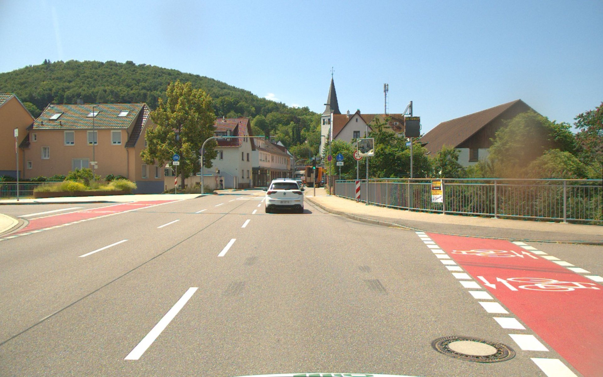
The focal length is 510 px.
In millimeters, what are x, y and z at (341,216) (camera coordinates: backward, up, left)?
(-20616, -1190, -1428)

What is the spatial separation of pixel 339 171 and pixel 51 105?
35.1 meters

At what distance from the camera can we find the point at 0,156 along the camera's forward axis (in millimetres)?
52135

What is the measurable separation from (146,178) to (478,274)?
51698mm

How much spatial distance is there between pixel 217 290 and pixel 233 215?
1427 centimetres

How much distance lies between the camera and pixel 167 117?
5135 cm

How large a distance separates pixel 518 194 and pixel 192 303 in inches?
563

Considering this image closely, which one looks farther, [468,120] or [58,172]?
[468,120]

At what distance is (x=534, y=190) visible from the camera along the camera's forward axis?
17212mm

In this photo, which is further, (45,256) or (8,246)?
(8,246)

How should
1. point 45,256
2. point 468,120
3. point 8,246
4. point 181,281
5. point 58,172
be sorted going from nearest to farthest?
1. point 181,281
2. point 45,256
3. point 8,246
4. point 58,172
5. point 468,120

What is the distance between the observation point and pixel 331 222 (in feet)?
58.2

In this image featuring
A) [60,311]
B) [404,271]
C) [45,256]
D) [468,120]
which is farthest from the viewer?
[468,120]

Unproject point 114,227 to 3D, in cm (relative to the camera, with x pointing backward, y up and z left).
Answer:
(-1665, -131, 631)

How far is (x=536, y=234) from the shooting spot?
13409mm

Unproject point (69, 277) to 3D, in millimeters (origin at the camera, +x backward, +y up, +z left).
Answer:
(-8222, -1417, 3843)

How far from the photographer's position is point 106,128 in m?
54.0

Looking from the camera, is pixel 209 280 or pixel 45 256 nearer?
pixel 209 280

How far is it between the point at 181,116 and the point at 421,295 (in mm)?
46205

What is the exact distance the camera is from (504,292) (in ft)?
23.7

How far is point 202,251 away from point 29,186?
4700 centimetres

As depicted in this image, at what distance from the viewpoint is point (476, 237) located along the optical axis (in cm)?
1352

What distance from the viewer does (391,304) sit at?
667 centimetres
